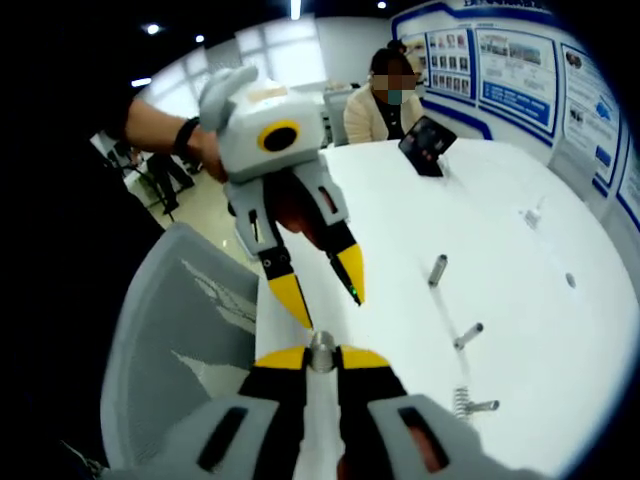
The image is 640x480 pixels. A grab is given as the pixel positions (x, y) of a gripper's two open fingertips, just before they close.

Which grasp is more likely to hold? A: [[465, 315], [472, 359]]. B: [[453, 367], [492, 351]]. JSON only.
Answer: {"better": "A", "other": "misses"}

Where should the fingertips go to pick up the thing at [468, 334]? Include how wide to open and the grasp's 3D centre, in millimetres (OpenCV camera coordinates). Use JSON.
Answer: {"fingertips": [[463, 360], [469, 315]], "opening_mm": 58, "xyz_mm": [166, 103, 185]}

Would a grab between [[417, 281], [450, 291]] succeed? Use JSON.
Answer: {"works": false, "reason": "misses"}

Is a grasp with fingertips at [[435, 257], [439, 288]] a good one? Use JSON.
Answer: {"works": true}

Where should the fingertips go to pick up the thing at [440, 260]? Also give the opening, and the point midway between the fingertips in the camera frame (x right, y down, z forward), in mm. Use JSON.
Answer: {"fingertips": [[425, 266], [449, 277]], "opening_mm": 38, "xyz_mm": [154, 33, 252]}

